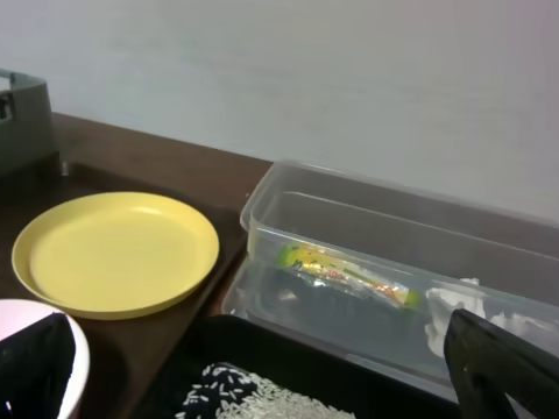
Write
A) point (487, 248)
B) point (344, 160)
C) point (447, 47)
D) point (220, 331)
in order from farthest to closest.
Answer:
point (344, 160) → point (447, 47) → point (487, 248) → point (220, 331)

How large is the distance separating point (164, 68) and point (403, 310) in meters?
0.51

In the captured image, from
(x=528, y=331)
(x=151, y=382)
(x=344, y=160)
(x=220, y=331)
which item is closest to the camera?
(x=151, y=382)

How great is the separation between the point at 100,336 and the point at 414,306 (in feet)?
0.86

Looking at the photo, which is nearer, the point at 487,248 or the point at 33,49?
the point at 487,248

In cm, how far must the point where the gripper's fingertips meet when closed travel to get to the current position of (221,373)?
20.1

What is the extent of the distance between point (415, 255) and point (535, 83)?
0.31m

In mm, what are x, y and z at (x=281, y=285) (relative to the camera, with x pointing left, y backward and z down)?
(-1, -356, 71)

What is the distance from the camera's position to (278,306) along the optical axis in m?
0.33

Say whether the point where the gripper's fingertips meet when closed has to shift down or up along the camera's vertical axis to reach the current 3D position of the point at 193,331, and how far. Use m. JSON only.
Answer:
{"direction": "down", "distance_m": 0.061}

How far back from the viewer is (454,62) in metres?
0.52

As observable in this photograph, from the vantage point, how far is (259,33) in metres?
0.55

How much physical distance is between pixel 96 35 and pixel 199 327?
0.55 metres

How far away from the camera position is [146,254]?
0.37 m

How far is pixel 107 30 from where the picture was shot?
1.940ft

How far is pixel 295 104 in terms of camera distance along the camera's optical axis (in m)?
0.59

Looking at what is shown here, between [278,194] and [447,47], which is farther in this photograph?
[447,47]

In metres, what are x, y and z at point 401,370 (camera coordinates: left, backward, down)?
(-0.094, -0.300, 0.125)

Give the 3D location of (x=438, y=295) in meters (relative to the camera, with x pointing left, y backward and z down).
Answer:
(-0.140, -0.346, 0.076)

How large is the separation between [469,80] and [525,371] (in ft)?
1.77

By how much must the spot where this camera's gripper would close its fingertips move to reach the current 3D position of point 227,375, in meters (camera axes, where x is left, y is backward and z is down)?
(0.031, -0.178, 0.086)

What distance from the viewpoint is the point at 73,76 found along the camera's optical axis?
2.104 feet

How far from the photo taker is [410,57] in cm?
52.4

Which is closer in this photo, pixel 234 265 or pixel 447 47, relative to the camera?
pixel 234 265

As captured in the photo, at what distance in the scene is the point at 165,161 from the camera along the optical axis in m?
0.57

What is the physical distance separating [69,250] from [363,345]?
28.4 cm

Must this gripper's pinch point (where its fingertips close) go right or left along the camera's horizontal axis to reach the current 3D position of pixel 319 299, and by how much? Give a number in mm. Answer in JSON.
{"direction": "right", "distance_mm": 43}
